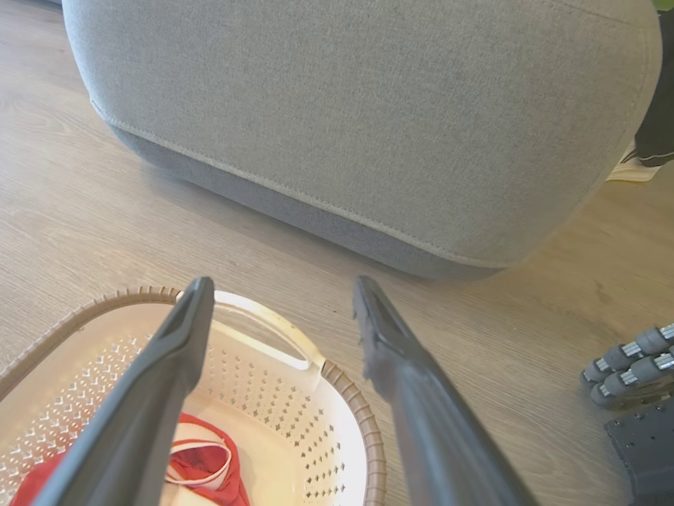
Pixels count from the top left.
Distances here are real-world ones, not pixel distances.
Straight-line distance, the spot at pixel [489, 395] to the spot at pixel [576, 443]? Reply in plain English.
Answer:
That's roughly 9.7 cm.
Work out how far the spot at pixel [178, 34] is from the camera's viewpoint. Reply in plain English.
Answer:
Approximately 30.5 cm.
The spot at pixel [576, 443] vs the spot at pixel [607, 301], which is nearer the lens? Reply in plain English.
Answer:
The closer one is the spot at pixel [576, 443].
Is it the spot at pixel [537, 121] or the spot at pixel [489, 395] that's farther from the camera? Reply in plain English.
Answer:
The spot at pixel [489, 395], by depth.
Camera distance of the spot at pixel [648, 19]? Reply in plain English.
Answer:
Around 25.4 cm.
